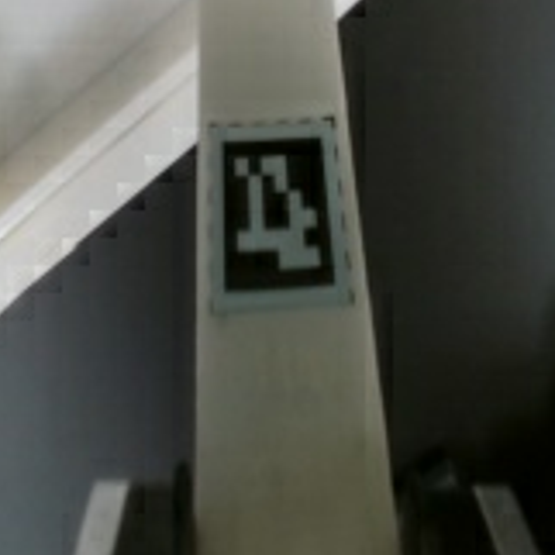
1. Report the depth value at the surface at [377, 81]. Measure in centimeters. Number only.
32.2
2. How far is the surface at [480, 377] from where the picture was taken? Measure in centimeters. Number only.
49.0
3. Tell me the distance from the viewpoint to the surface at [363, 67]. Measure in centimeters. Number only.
31.6
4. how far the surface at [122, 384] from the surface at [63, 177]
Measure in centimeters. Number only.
13.6
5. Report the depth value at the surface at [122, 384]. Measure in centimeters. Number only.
37.7
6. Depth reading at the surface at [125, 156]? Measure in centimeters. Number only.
26.3
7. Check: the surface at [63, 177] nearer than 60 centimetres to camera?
Yes.
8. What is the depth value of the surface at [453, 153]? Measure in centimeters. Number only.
36.4
